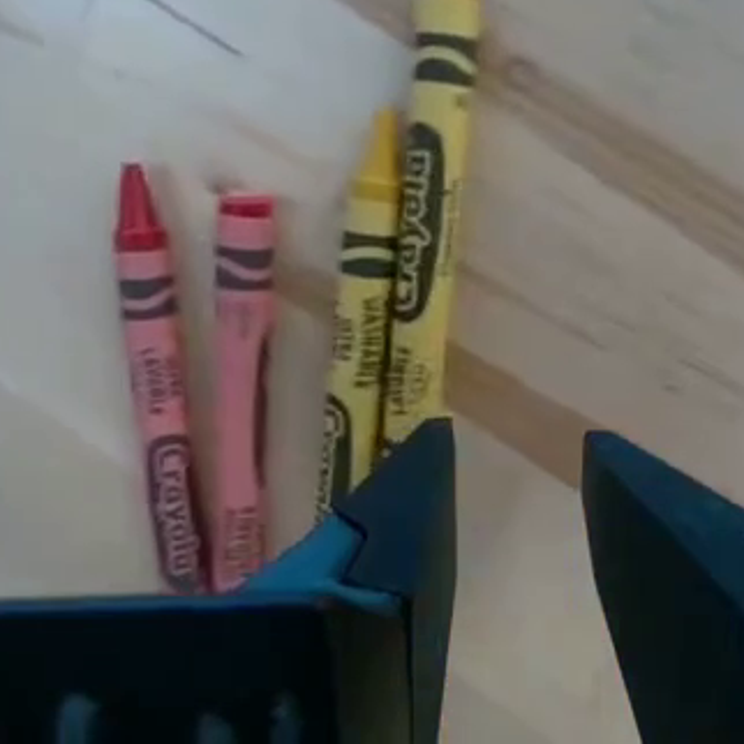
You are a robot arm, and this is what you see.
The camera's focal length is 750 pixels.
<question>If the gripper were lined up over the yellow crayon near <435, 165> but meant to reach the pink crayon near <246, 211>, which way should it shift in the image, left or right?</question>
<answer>left</answer>
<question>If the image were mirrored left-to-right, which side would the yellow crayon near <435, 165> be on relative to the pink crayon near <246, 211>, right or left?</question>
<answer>left</answer>
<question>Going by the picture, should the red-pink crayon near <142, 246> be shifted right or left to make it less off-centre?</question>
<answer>right</answer>
